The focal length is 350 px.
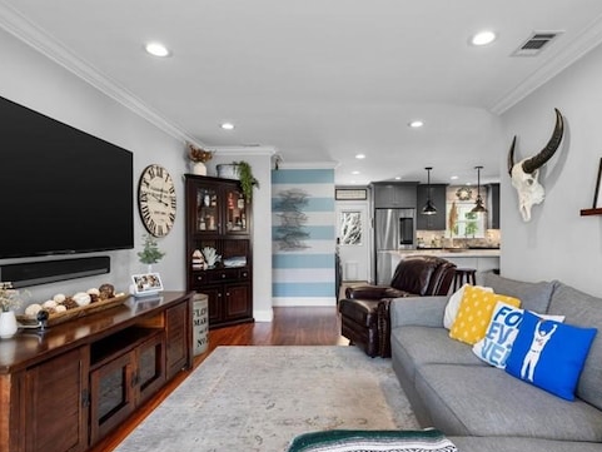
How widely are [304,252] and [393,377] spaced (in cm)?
344

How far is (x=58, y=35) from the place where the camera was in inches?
91.9

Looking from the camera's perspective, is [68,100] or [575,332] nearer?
[575,332]

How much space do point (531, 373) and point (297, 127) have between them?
3.33 meters

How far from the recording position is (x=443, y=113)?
3.59 m

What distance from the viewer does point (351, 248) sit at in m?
8.95

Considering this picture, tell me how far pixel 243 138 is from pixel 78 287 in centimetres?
265

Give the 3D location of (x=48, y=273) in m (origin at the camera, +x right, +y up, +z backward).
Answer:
(-1.60, -0.31, -2.31)

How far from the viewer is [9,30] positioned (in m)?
2.18

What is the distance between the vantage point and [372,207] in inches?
340

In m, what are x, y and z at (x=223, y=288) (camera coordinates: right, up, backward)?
(-1.03, -0.85, -4.72)

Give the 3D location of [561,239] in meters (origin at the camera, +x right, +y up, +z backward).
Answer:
(1.90, -0.10, -2.38)

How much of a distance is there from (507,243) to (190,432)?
304 cm

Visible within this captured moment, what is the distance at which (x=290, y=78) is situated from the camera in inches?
112

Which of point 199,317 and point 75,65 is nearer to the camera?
point 75,65

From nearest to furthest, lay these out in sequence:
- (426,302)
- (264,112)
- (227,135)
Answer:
(426,302)
(264,112)
(227,135)

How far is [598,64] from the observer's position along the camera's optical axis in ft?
6.78

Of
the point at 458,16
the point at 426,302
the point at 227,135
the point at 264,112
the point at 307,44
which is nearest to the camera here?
the point at 458,16

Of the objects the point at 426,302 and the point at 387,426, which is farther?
the point at 426,302

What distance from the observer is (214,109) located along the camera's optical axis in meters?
3.60

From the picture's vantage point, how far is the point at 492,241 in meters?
8.41

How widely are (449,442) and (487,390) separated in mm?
620

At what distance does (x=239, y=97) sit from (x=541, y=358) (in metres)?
3.02
